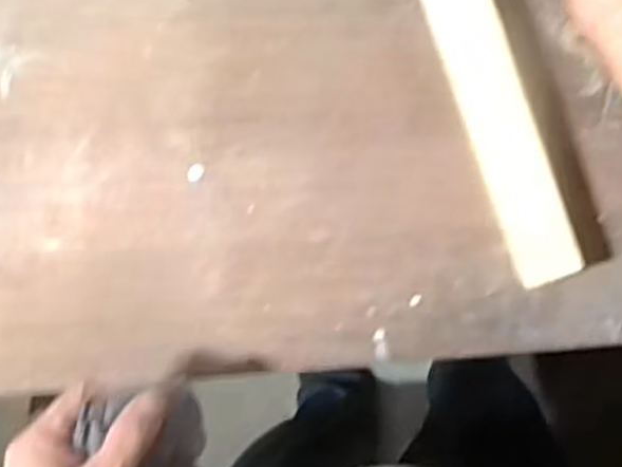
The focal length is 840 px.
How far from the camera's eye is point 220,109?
0.607 metres

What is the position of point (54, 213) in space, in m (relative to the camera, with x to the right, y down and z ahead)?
(-0.175, -0.016, 0.632)

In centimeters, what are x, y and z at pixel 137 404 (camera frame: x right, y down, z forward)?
(-9.6, 9.7, 52.1)

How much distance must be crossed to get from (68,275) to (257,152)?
15.7 cm

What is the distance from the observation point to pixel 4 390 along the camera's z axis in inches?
25.44

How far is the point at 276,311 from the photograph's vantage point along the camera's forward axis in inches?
24.31

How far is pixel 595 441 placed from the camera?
1422 millimetres

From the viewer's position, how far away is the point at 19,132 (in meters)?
0.632

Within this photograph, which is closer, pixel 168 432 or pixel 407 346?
pixel 168 432

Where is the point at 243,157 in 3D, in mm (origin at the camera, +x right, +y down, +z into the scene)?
(-46, -54, 611)

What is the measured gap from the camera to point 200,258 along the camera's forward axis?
24.33 inches

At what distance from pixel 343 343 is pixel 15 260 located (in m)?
0.237

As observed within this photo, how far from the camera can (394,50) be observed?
0.593 meters

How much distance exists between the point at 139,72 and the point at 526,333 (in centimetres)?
33.2

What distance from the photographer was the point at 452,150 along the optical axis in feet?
1.953

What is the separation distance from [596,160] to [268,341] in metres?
0.269

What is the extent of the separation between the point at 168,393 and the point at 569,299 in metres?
0.279

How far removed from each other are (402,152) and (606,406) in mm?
970

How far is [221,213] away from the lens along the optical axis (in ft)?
2.016

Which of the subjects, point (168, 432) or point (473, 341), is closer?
point (168, 432)

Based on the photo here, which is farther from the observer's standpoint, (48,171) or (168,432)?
(48,171)
